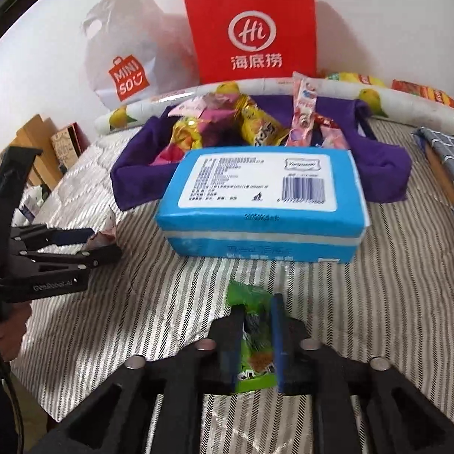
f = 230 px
Hit the purple cloth at 383,165 from its left side, as seen in the image: would it move toward the picture's middle? Answer: No.
Using clock directions with 12 straight ahead, is the purple cloth at 383,165 nearer 3 o'clock or 9 o'clock for someone in front of the camera facing it? Answer: 9 o'clock.
